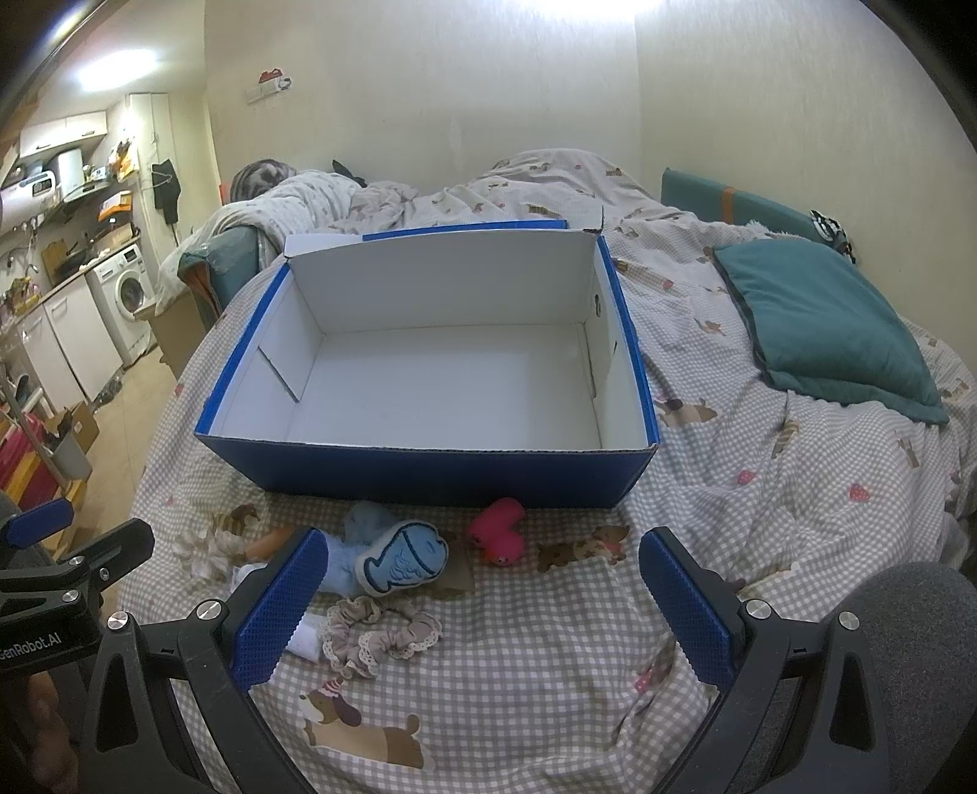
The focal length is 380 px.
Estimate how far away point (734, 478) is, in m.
0.283
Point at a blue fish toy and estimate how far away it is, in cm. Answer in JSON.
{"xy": [403, 554], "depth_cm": 22.0}
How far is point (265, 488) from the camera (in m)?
0.319
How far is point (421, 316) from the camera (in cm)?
41.8
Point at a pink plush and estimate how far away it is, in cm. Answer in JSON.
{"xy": [498, 532], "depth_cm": 26.0}
